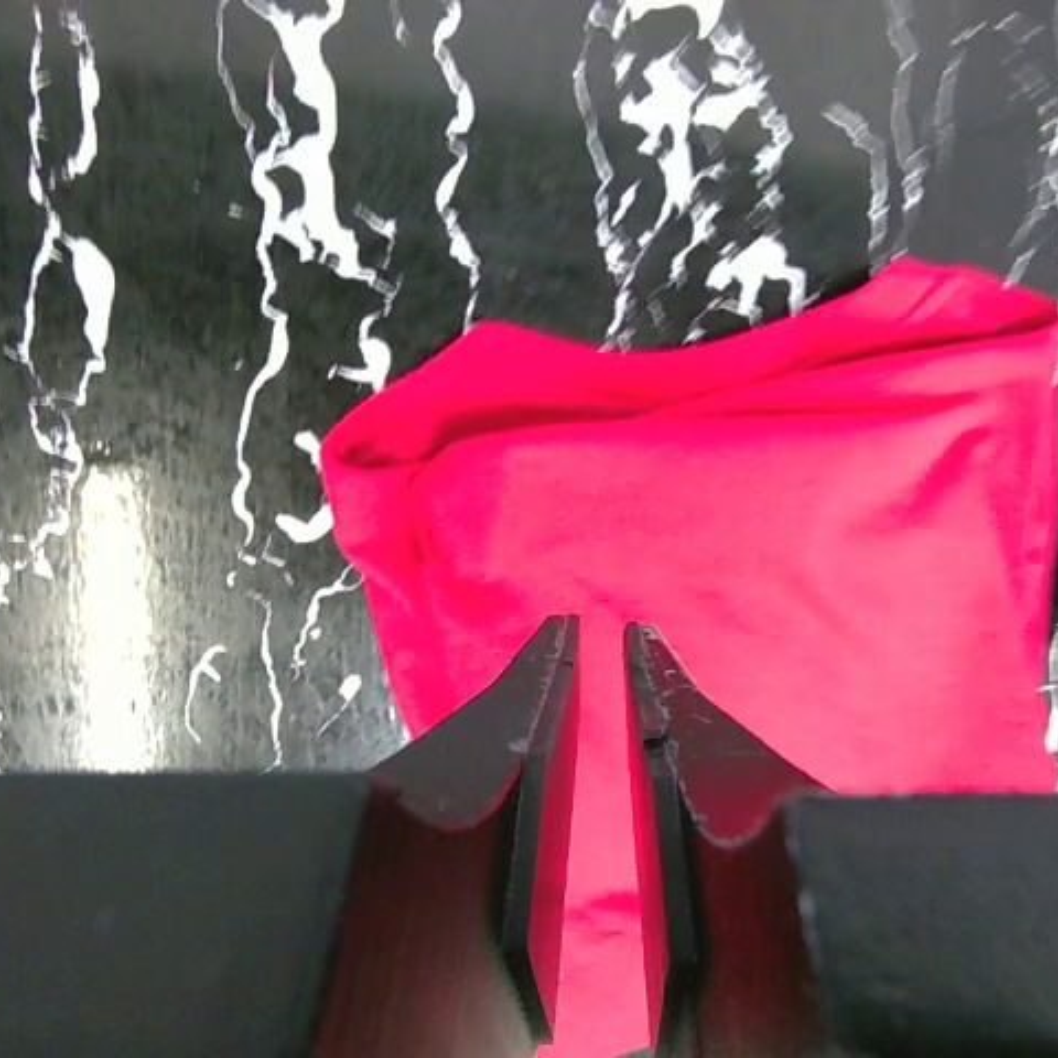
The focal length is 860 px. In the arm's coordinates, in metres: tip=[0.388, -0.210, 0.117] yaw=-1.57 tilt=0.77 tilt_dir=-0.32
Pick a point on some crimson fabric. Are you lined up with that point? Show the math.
Crimson fabric: at (816, 494)
Spot straight below the gripper: (507, 564)
Gap right in the image ~ 0.089 m
Gap up in the image ~ 0.019 m
Image right, in the arm's axes = (cos(yaw), sin(yaw)) = (cos(-1.57), sin(-1.57)) = (0.001, -1.000)
Image up, in the arm's axes = (-sin(yaw), cos(yaw)) = (1.000, 0.001)
Move = gap right * image right + gap up * image up = 0.089 * (0.001, -1.000) + 0.019 * (1.000, 0.001) = (0.019, -0.089) m
Target = tip + move = (0.388, -0.210) + (0.019, -0.089) = (0.407, -0.299) m
Length of the move = sqrt(0.019**2 + (-0.089)**2) = 0.091 m
Lined up (within 0.02 m)? 0.091 >= 0.02, so no
